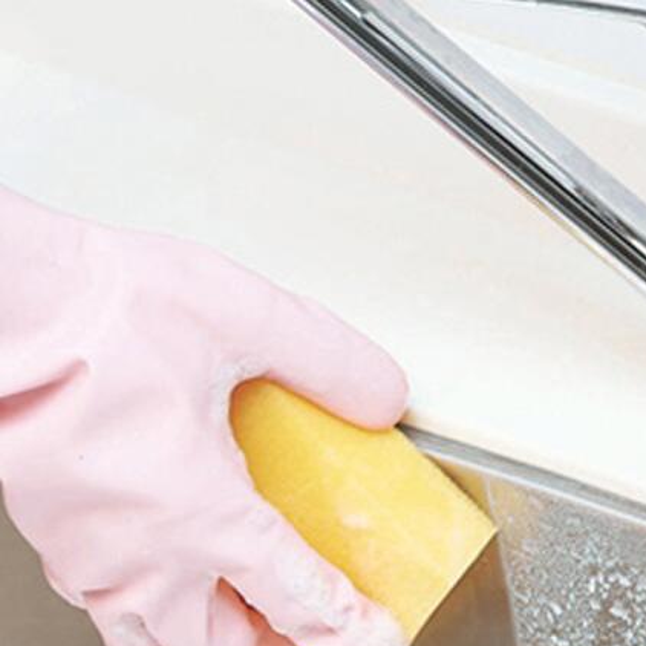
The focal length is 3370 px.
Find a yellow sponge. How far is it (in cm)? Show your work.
Pixel: (358, 505)
Edge pixels: (245, 383), (444, 597)
Span in the image = sqrt((444 - 245)^2 + (597 - 383)^2) = 292 px
Real span: about 9.1 cm
Depth = focal length * real span / span in the image = 3370 * 9.1 / 292 = 105.0 cm
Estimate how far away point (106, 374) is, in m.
1.007
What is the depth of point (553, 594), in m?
1.079
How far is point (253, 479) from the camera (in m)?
1.051
